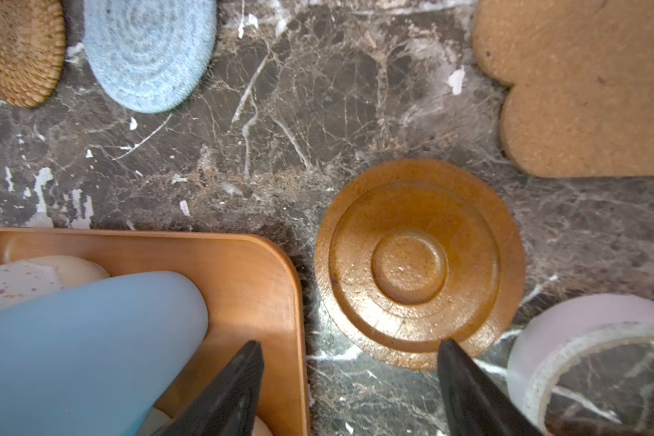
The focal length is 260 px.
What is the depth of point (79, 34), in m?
0.187
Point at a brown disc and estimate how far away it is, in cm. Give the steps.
Location: (420, 254)
Opposite edges: (321, 292), (518, 233)
Size in pixels = √((518 - 321)² + (292 - 233)²) = 206 px
True size ≈ 10.8 cm
Distance = focal length · true size / size in pixels = 260 · 10.8 / 206 = 13.6 cm
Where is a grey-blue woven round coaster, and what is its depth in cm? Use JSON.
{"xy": [149, 21], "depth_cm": 16.2}
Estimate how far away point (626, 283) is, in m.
0.123
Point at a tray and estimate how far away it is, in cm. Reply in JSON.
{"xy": [242, 273], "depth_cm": 17.3}
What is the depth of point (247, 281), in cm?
17.3
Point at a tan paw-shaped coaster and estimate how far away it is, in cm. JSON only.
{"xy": [602, 51], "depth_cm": 10.9}
